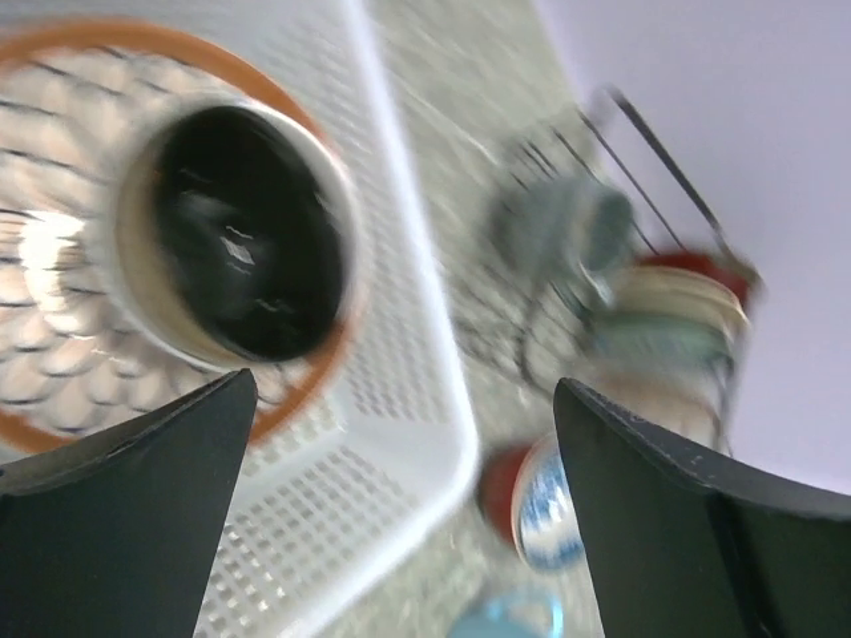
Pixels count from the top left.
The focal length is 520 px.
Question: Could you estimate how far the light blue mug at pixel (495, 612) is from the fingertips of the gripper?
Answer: Looks like 17.2 inches.

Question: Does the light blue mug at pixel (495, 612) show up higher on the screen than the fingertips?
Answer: No.

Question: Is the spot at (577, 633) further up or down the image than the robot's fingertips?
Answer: The spot at (577, 633) is further down in the image.

